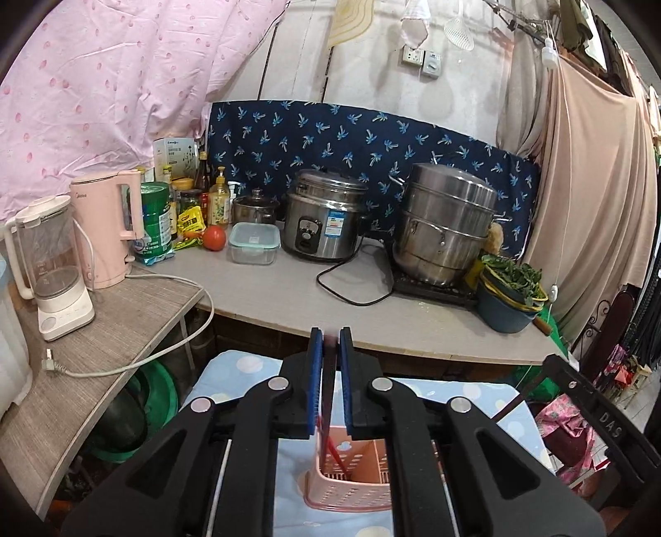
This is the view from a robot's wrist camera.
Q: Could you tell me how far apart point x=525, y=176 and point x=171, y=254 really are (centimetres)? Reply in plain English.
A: The distance is about 135 cm.
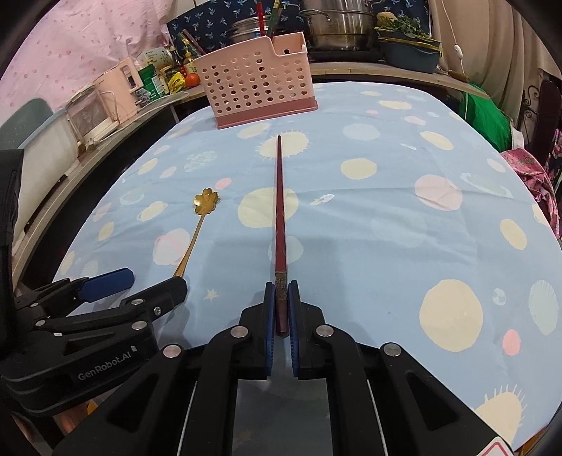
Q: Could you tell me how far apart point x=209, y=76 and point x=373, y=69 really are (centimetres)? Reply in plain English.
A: The distance is about 46 cm.
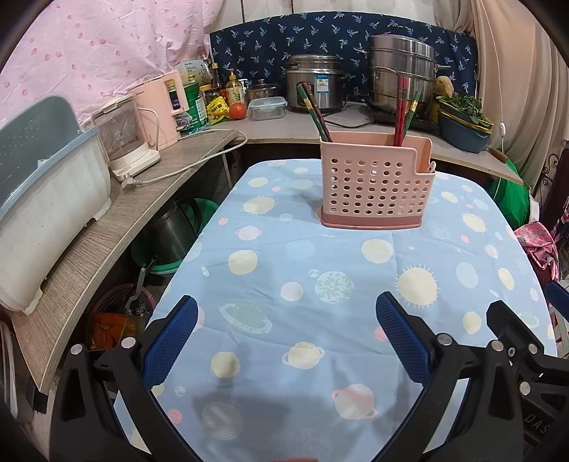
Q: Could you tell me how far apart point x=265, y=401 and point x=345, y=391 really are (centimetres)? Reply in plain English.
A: The distance is about 8 cm.
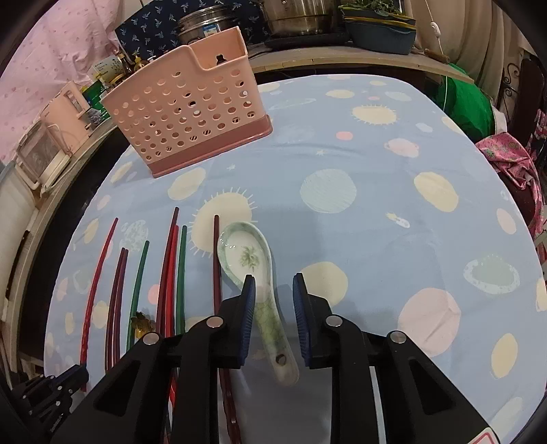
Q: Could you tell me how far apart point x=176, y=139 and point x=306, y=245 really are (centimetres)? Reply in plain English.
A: The distance is about 21 cm.
